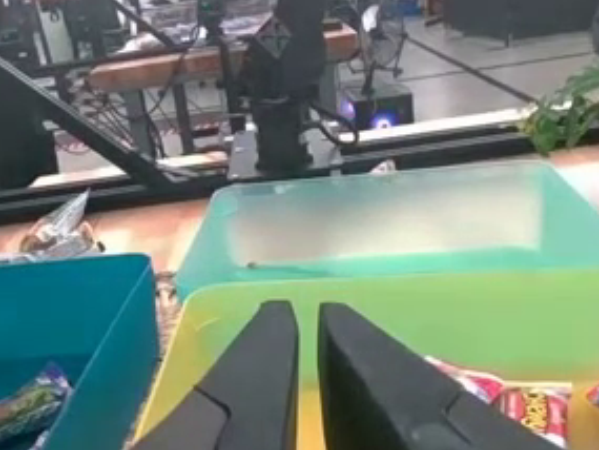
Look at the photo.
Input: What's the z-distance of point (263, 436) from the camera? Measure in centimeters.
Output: about 6.4 centimeters
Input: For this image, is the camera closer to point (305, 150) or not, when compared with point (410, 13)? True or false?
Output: true
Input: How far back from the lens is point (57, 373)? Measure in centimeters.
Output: about 38.3 centimeters
